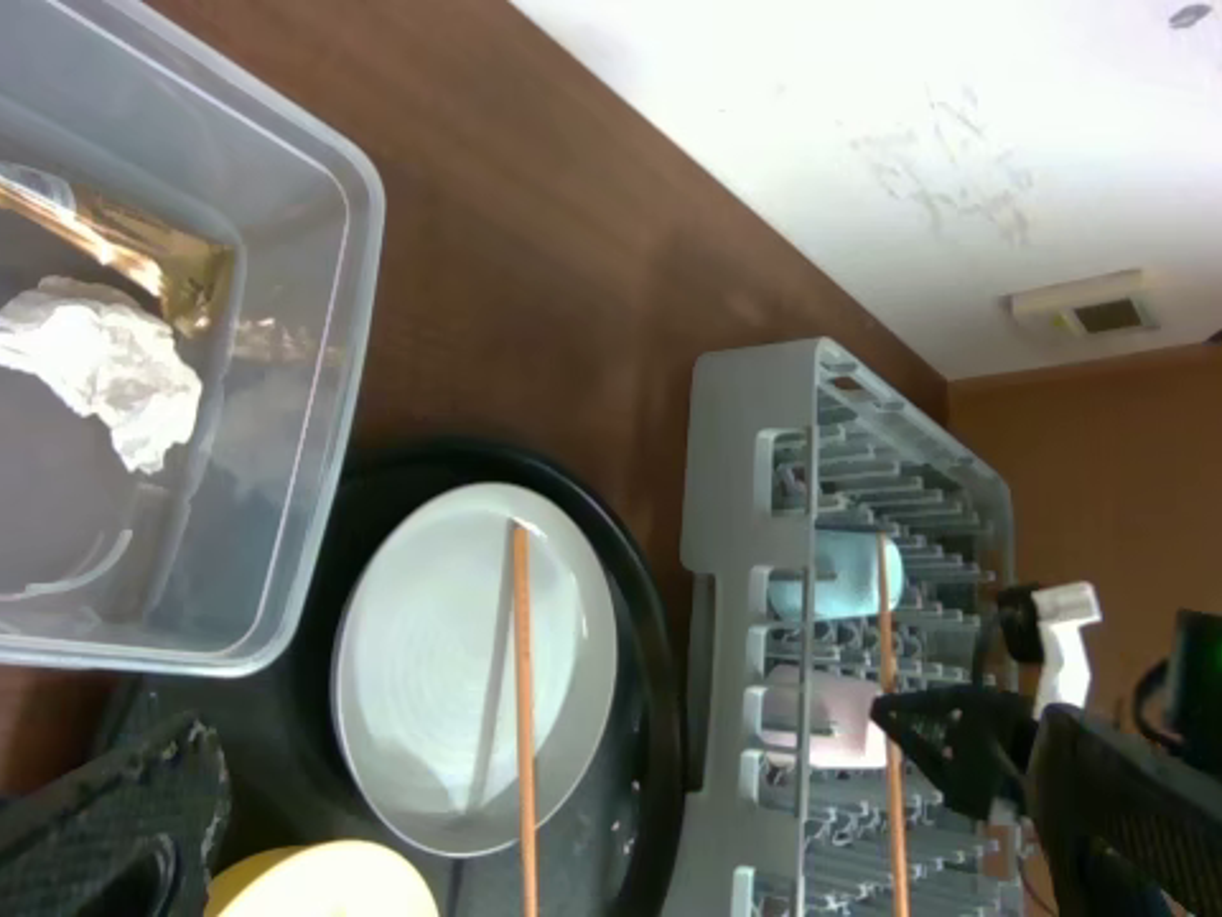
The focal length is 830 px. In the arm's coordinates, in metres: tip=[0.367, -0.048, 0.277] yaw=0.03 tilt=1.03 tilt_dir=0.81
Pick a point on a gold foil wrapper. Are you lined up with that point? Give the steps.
Gold foil wrapper: at (176, 266)
Going straight down, the gripper lands at: (63, 668)
Gap right in the picture ≈ 0.037 m
Gap up in the picture ≈ 0.145 m
Picture right, in the arm's axes = (cos(yaw), sin(yaw)) = (cos(0.03), sin(0.03)) = (1.000, 0.030)
Picture up, in the arm's axes = (-sin(yaw), cos(yaw)) = (-0.030, 1.000)
Move = gap right * picture right + gap up * picture up = 0.037 * (1.000, 0.030) + 0.145 * (-0.030, 1.000) = (0.033, 0.146) m
Target = tip + move = (0.367, -0.048) + (0.033, 0.146) = (0.400, 0.098) m
Length of the move = sqrt(0.033^2 + 0.146^2) = 0.150 m
Lined up (within 0.02 m)? 0.150 >= 0.02, so no
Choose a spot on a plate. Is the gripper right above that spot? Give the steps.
Plate: at (423, 709)
Going straight down, the gripper lands at: (63, 668)
Gap right in the picture ≈ 0.188 m
Gap up in the picture ≈ -0.031 m
Picture right, in the arm's axes = (cos(yaw), sin(yaw)) = (cos(0.03), sin(0.03)) = (1.000, 0.030)
Picture up, in the arm's axes = (-sin(yaw), cos(yaw)) = (-0.030, 1.000)
Move = gap right * picture right + gap up * picture up = 0.188 * (1.000, 0.030) + (-0.031) * (-0.030, 1.000) = (0.189, -0.025) m
Target = tip + move = (0.367, -0.048) + (0.189, -0.025) = (0.556, -0.073) m
Length of the move = sqrt(0.189^2 + (-0.025)^2) = 0.191 m
Lined up (within 0.02 m)? 0.191 >= 0.02, so no
